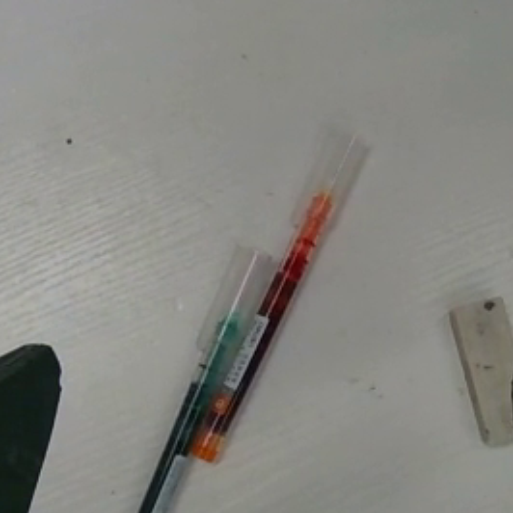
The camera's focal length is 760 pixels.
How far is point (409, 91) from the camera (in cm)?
31.7
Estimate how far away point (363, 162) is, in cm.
31.0
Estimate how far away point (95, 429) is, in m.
0.284
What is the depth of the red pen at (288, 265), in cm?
30.2
